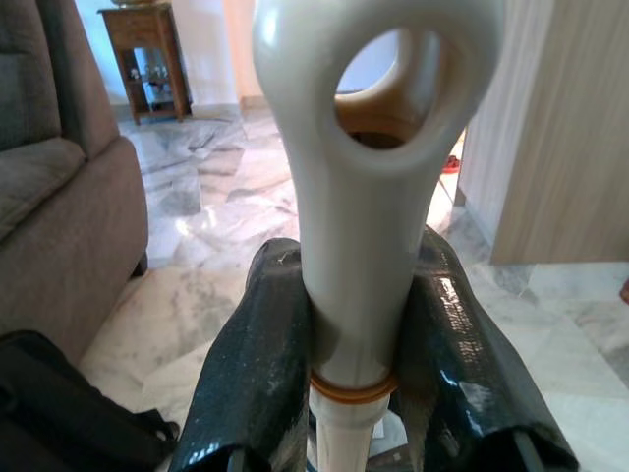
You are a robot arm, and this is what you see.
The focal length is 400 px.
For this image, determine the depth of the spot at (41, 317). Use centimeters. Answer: roughly 80.4 cm
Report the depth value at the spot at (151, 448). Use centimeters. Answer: roughly 81.1 cm
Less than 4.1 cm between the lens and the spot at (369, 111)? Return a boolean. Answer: false
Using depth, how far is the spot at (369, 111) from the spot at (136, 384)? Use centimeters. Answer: roughly 107.6 cm
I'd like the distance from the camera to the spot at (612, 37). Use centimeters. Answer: roughly 89.9 cm
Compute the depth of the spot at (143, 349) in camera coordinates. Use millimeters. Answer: roughly 1053 mm
